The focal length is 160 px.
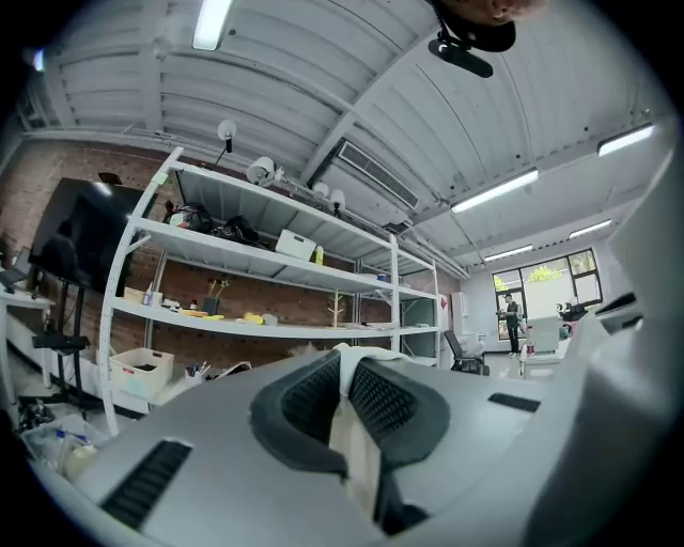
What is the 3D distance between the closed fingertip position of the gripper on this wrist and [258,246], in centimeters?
90.7

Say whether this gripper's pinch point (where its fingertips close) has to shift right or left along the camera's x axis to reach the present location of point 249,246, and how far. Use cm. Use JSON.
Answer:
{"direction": "left", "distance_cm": 51.3}

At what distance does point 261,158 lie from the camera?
3.248 feet

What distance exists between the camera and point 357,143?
145.1cm

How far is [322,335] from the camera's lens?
3.078ft

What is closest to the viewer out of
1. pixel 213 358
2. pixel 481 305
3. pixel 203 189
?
pixel 203 189

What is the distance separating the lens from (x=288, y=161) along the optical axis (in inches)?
65.42

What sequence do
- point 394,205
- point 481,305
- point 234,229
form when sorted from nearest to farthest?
1. point 234,229
2. point 394,205
3. point 481,305

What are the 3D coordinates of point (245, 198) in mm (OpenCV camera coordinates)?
(-676, -520, 959)

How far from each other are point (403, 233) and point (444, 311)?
137.3cm

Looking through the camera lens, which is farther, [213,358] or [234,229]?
[213,358]

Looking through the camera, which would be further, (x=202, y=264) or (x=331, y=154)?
(x=331, y=154)

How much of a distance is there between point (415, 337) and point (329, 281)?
1.67m

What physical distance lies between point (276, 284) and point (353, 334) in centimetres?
86.0

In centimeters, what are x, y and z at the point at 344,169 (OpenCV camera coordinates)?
(1.8, -108.2, 150.7)

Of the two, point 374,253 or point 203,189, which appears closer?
point 203,189

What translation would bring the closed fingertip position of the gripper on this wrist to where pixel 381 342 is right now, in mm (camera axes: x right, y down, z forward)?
(518, 909, 1984)

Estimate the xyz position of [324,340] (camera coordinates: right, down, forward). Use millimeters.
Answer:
(-197, 716, 1627)

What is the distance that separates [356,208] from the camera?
2.04m

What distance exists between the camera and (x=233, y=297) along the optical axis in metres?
1.21

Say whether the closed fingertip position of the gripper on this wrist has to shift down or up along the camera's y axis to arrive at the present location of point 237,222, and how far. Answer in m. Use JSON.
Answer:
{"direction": "up", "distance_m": 0.332}

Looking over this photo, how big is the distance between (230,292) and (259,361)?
0.65 m

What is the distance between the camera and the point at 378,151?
151.9 cm

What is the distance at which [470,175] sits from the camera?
5.180 feet

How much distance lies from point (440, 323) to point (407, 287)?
91.1 centimetres

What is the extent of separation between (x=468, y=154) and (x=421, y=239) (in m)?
1.48

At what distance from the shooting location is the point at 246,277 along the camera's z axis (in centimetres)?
130.3
